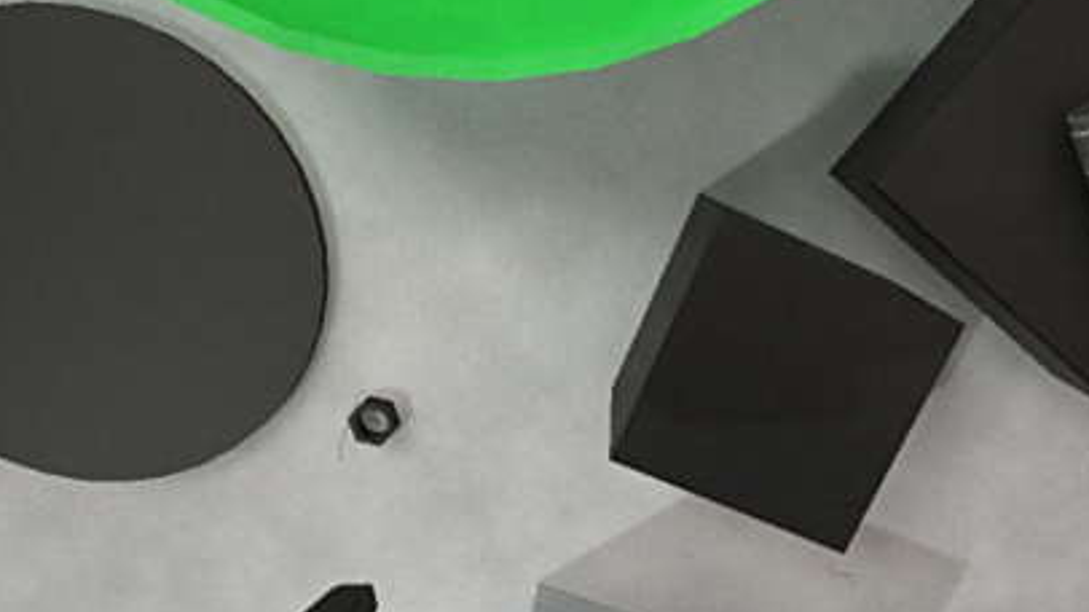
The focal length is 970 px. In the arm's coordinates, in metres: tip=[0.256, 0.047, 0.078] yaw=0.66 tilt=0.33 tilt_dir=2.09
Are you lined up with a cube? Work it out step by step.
Cube: at (773, 377)
Spot straight below the gripper: (710, 458)
Error right in the picture ≈ 0.011 m
Error up in the picture ≈ 0.016 m
Picture right, in the arm's axes = (cos(yaw), sin(yaw)) = (cos(0.66), sin(0.66)) = (0.790, 0.613)
Picture up, in the arm's axes = (-sin(yaw), cos(yaw)) = (-0.613, 0.790)
Move = error right · picture right + error up · picture up = 0.011 · (0.790, 0.613) + 0.016 · (-0.613, 0.790) = (-0.001, 0.019) m
New position = tip + move = (0.256, 0.047) + (-0.001, 0.019) = (0.255, 0.066) m
Distance to move = √((-0.001)² + 0.019²) = 0.019 m
Lined up (within 0.02 m)? 0.019 < 0.02, so yes
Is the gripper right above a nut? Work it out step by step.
Nut: at (363, 430)
Spot straight below the gripper: (710, 458)
Error right in the picture ≈ -0.075 m
Error up in the picture ≈ -0.008 m (as if seen from straight overhead; perspective puts the point's pixel above the landing spot)
Picture right, in the arm's axes = (cos(yaw), sin(yaw)) = (cos(0.66), sin(0.66)) = (0.790, 0.613)
Picture up, in the arm's axes = (-sin(yaw), cos(yaw)) = (-0.613, 0.790)
Move = error right · picture right + error up · picture up = -0.075 · (0.790, 0.613) + (-0.008) · (-0.613, 0.790) = (-0.054, -0.052) m
New position = tip + move = (0.256, 0.047) + (-0.054, -0.052) = (0.202, -0.005) m
Distance to move = √((-0.054)² + (-0.052)²) = 0.075 m
Lined up (within 0.02 m)? 0.075 ≥ 0.02, so no
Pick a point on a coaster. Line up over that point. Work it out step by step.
Coaster: at (76, 240)
Spot straight below the gripper: (710, 458)
Error right in the picture ≈ -0.130 m
Error up in the picture ≈ 0.035 m
Picture right, in the arm's axes = (cos(yaw), sin(yaw)) = (cos(0.66), sin(0.66)) = (0.790, 0.613)
Picture up, in the arm's axes = (-sin(yaw), cos(yaw)) = (-0.613, 0.790)
Move = error right · picture right + error up · picture up = -0.130 · (0.790, 0.613) + 0.035 · (-0.613, 0.790) = (-0.124, -0.052) m
New position = tip + move = (0.256, 0.047) + (-0.124, -0.052) = (0.132, -0.005) m
Distance to move = √((-0.124)² + (-0.052)²) = 0.134 m
Lined up to begin with (within 0.02 m)? 0.134 ≥ 0.02, so no
